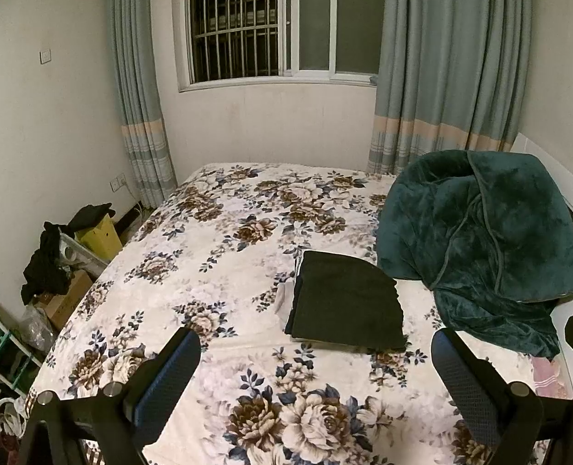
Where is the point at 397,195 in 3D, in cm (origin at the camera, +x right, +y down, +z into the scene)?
(41.9, -14.3, 101.1)

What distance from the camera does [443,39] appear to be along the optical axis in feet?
3.339

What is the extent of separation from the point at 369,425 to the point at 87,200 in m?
2.060

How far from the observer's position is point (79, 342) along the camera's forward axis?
0.699m

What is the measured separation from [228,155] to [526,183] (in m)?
1.688

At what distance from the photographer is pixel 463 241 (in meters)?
0.829

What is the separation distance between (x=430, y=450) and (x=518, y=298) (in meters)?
0.553

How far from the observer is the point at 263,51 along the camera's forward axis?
1.543m

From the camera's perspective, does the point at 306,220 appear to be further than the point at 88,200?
No

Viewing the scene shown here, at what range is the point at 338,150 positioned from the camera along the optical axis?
1.631 metres

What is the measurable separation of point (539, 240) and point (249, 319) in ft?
3.167

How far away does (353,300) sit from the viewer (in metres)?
0.689

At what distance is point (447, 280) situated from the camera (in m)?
0.801

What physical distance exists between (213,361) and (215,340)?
0.217ft

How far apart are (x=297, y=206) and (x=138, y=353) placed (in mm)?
857

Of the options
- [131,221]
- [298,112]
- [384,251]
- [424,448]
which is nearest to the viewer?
[424,448]

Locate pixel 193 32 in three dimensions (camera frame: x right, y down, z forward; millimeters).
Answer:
(-658, -1334, 1465)

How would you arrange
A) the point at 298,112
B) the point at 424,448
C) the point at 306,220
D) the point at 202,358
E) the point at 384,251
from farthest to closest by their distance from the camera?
the point at 298,112
the point at 306,220
the point at 384,251
the point at 202,358
the point at 424,448

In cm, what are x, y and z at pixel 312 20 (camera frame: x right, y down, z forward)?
(12.0, -125.2, 131.5)

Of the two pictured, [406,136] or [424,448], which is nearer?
[424,448]

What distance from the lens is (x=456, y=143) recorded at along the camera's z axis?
131.4 cm

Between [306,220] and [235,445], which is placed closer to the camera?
[235,445]

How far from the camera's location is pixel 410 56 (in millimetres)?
1137
